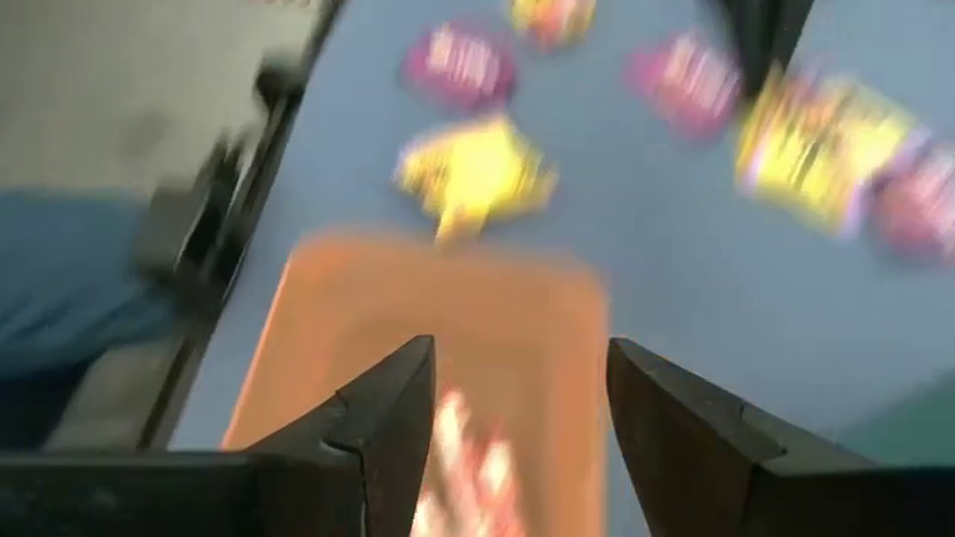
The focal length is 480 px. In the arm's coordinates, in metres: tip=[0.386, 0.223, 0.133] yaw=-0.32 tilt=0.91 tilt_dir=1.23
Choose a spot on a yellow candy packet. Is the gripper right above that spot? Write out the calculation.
Yellow candy packet: pixel (472, 170)
Where the gripper would land: (499, 455)
Error right in the picture ~ -0.014 m
Error up in the picture ~ 0.156 m
Picture right, in the arm's axes = (cos(yaw), sin(yaw)) = (cos(-0.32), sin(-0.32)) = (0.949, -0.315)
Picture up, in the arm's axes = (-sin(yaw), cos(yaw)) = (0.315, 0.949)
Move = error right * picture right + error up * picture up = -0.014 * (0.949, -0.315) + 0.156 * (0.315, 0.949) = (0.036, 0.152) m
Goal = tip + move = (0.386, 0.223) + (0.036, 0.152) = (0.422, 0.375) m
Length of the move = sqrt(0.036**2 + 0.152**2) = 0.156 m
Lined up (within 0.02 m)? 0.156 >= 0.02, so no
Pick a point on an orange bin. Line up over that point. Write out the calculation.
Orange bin: pixel (509, 308)
Where the gripper would land: (499, 455)
Error right in the picture ~ 0.005 m
Error up in the picture ~ 0.062 m
Picture right, in the arm's axes = (cos(yaw), sin(yaw)) = (cos(-0.32), sin(-0.32)) = (0.949, -0.315)
Picture up, in the arm's axes = (-sin(yaw), cos(yaw)) = (0.315, 0.949)
Move = error right * picture right + error up * picture up = 0.005 * (0.949, -0.315) + 0.062 * (0.315, 0.949) = (0.024, 0.057) m
Goal = tip + move = (0.386, 0.223) + (0.024, 0.057) = (0.410, 0.280) m
Length of the move = sqrt(0.024**2 + 0.057**2) = 0.062 m
Already lined up (within 0.02 m)? 0.062 >= 0.02, so no
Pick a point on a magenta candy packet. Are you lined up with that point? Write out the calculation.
Magenta candy packet: pixel (458, 66)
Where the gripper would land: (499, 455)
Error right in the picture ~ -0.025 m
Error up in the picture ~ 0.261 m
Picture right, in the arm's axes = (cos(yaw), sin(yaw)) = (cos(-0.32), sin(-0.32)) = (0.949, -0.315)
Picture up, in the arm's axes = (-sin(yaw), cos(yaw)) = (0.315, 0.949)
Move = error right * picture right + error up * picture up = -0.025 * (0.949, -0.315) + 0.261 * (0.315, 0.949) = (0.058, 0.256) m
Goal = tip + move = (0.386, 0.223) + (0.058, 0.256) = (0.444, 0.479) m
Length of the move = sqrt(0.058**2 + 0.256**2) = 0.262 m
Lined up (within 0.02 m)? 0.262 >= 0.02, so no
